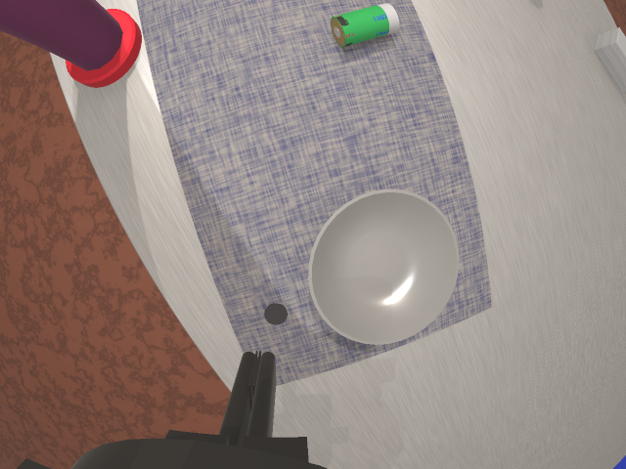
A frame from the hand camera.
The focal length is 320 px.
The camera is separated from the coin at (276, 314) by 319 mm.
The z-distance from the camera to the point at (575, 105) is 326 mm.
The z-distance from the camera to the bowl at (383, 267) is 321 mm.
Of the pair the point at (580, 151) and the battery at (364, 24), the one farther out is the point at (580, 151).
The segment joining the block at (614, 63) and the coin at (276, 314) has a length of 627 mm.
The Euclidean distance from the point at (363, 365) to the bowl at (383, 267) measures 117 mm.
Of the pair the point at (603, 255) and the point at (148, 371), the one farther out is the point at (148, 371).
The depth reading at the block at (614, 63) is 300 mm.
